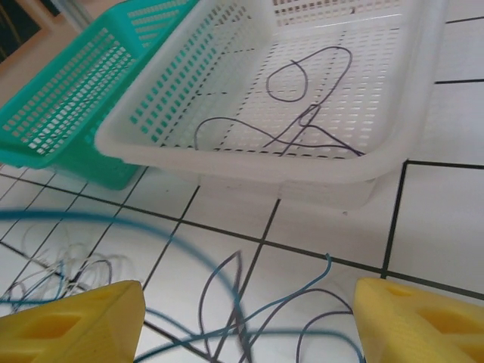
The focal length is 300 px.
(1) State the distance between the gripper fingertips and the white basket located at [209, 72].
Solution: 0.334 m
